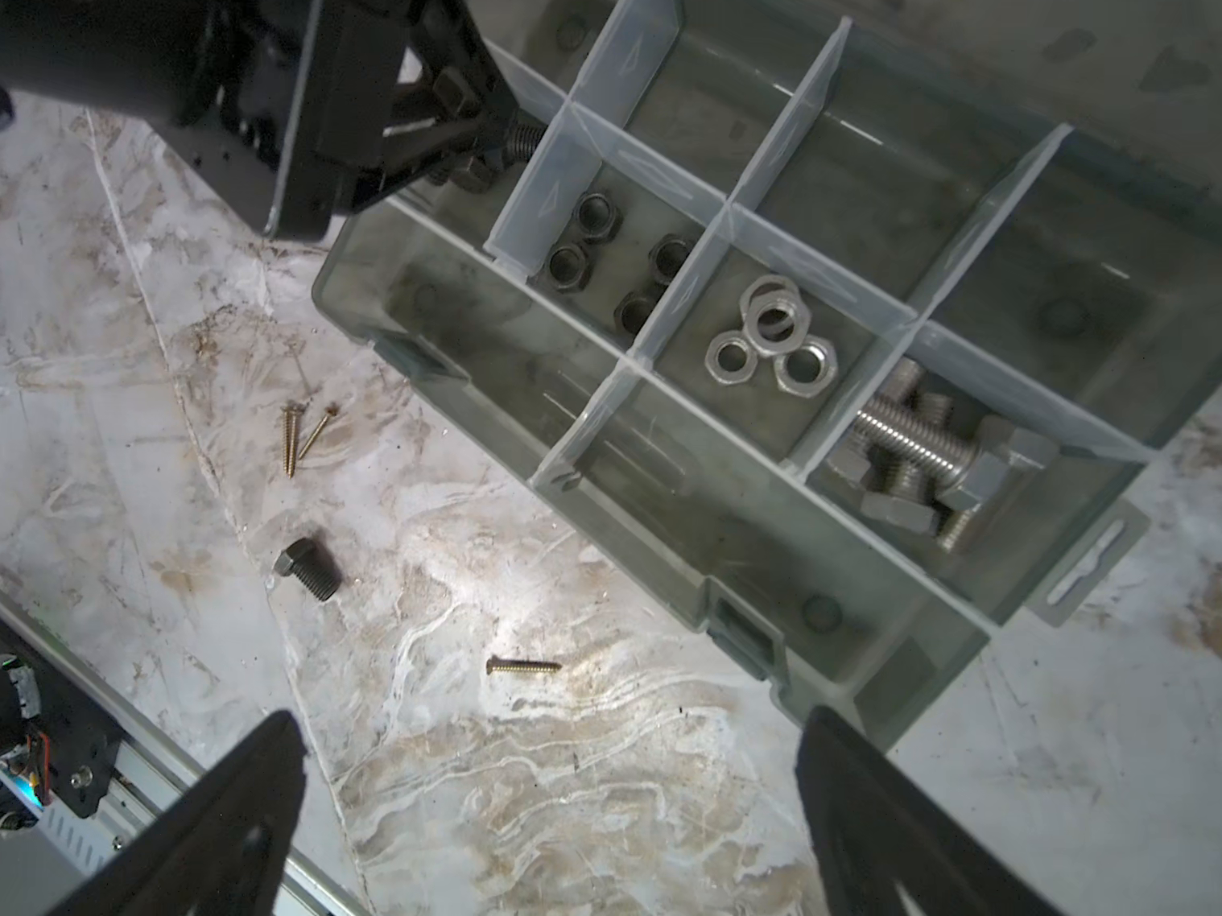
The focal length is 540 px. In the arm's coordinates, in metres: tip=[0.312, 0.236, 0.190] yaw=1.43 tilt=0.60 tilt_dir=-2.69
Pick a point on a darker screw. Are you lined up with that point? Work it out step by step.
Darker screw: at (303, 562)
Where the gripper would land if lowered vertically: (675, 552)
Gap right in the picture ≈ -0.208 m
Gap up in the picture ≈ -0.015 m
Picture right, in the arm's axes = (cos(yaw), sin(yaw)) = (cos(1.43), sin(1.43)) = (0.140, 0.990)
Picture up, in the arm's axes = (-sin(yaw), cos(yaw)) = (-0.990, 0.140)
Move = gap right · picture right + gap up · picture up = -0.208 · (0.140, 0.990) + (-0.015) · (-0.990, 0.140) = (-0.014, -0.208) m
New position = tip + move = (0.312, 0.236) + (-0.014, -0.208) = (0.298, 0.028) m
Length of the move = √((-0.014)² + (-0.208)²) = 0.208 m
Lined up (within 0.02 m)? 0.208 ≥ 0.02, so no
